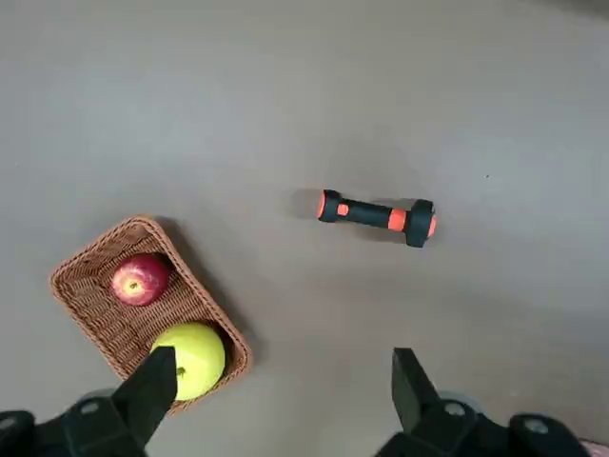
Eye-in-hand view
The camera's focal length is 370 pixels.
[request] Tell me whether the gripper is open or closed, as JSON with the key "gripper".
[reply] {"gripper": "open"}
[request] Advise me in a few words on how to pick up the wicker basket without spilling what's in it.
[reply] Keep it level and lift slowly
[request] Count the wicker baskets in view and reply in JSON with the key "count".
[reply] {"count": 1}
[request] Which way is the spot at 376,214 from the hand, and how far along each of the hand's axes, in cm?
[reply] Right: 10.6 cm; up: 2.9 cm; forward: 40.3 cm
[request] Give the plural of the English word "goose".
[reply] Geese
